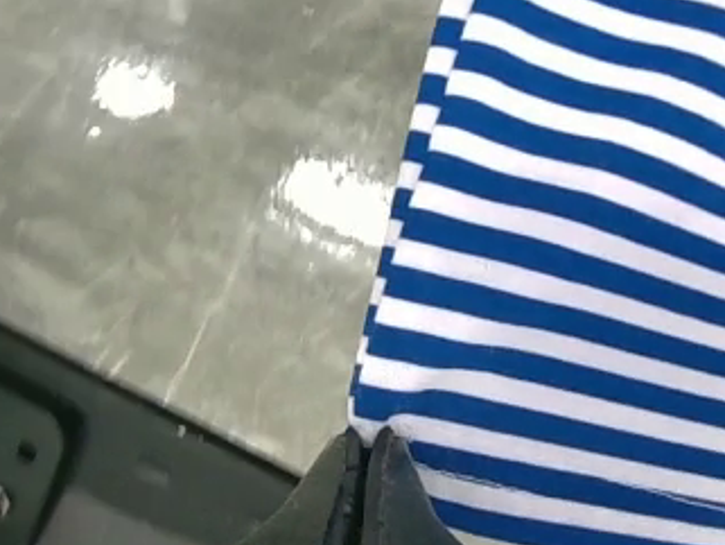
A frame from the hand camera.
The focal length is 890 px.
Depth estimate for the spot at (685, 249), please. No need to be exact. It's about 21 centimetres away.
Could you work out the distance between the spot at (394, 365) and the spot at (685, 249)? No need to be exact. roughly 8 centimetres
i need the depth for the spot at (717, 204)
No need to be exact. About 21 centimetres.
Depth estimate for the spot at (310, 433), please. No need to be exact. 25 centimetres.
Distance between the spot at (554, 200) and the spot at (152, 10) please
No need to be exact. About 11 centimetres, straight-line.
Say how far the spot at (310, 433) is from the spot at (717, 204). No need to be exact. Best guess: 12 centimetres.
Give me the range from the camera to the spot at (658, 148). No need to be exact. 21 centimetres, roughly.
